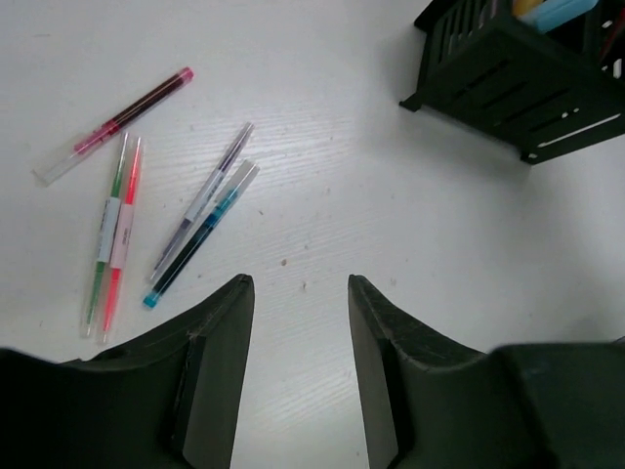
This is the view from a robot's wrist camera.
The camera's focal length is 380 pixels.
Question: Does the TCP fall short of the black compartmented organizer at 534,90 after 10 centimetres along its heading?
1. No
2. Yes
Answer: 2

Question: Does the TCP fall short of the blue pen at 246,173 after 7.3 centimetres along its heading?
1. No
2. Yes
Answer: 2

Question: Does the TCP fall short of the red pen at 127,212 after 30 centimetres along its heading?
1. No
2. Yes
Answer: 1

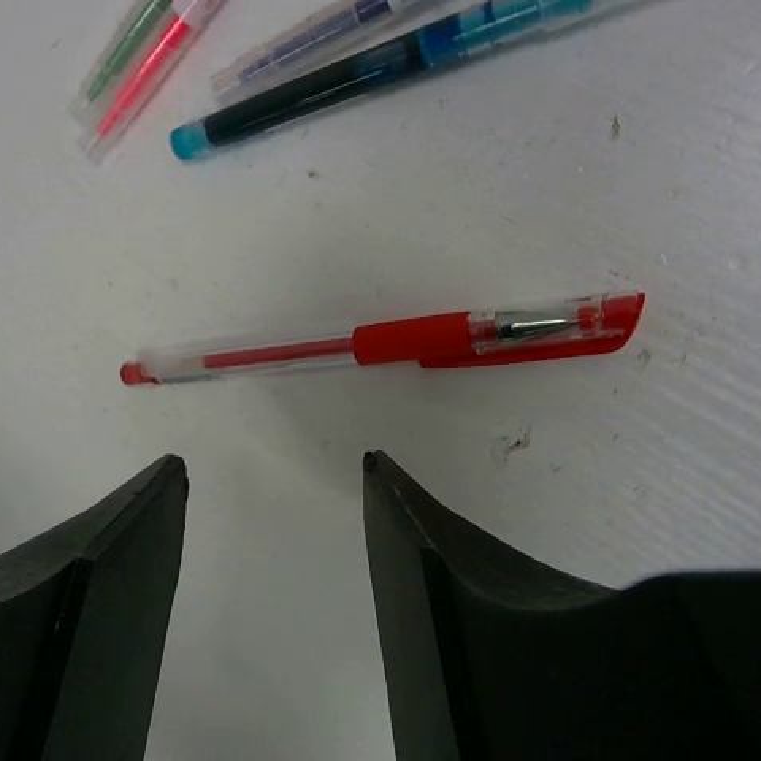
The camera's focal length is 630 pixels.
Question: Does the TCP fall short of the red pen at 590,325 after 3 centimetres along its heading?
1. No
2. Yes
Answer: 1

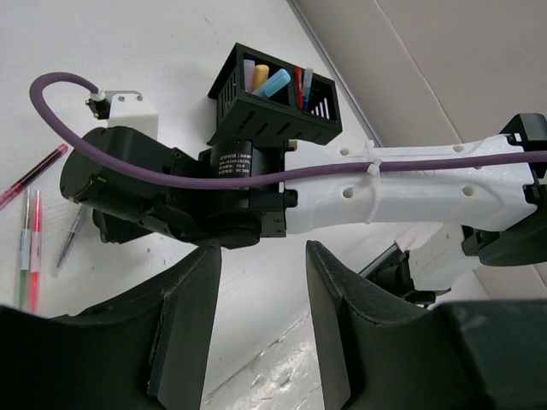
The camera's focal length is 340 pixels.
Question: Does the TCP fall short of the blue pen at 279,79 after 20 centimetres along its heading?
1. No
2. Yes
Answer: 2

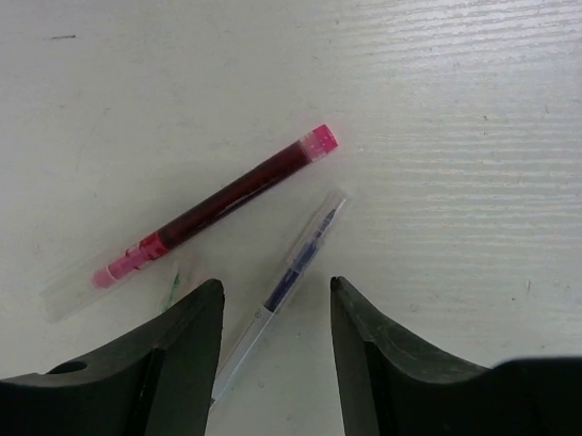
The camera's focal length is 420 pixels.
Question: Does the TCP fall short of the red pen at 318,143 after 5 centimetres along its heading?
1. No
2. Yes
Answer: 1

